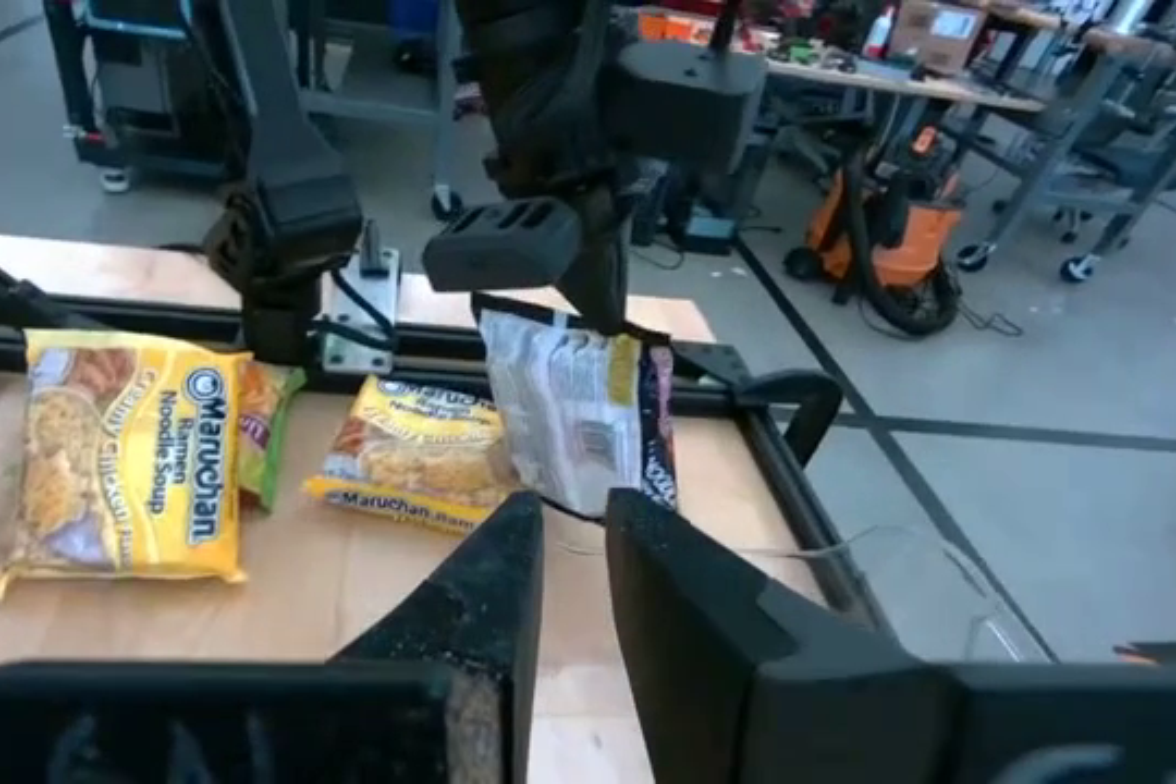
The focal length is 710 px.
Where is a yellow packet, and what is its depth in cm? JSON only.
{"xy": [129, 493], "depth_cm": 36.6}
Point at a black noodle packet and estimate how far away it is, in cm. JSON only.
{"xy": [578, 380], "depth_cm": 35.1}
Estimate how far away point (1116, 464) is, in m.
2.158
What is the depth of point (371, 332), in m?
0.542
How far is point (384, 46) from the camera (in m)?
3.075
